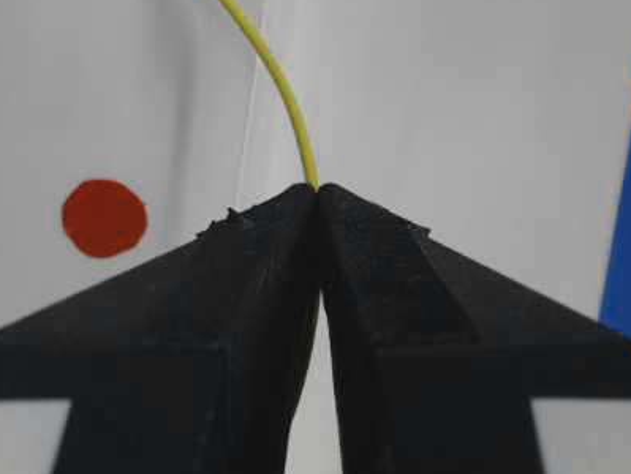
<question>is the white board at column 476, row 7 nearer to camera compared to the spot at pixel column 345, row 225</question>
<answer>No.</answer>
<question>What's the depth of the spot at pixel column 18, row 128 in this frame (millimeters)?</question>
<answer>Approx. 201 mm.</answer>
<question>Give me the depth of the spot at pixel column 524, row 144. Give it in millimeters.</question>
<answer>Approx. 226 mm.</answer>
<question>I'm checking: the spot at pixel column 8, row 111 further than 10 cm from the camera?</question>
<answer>Yes.</answer>
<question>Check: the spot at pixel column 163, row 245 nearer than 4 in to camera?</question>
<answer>No.</answer>
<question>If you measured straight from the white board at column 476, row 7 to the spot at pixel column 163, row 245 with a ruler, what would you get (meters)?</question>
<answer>Approx. 0.085 m.</answer>
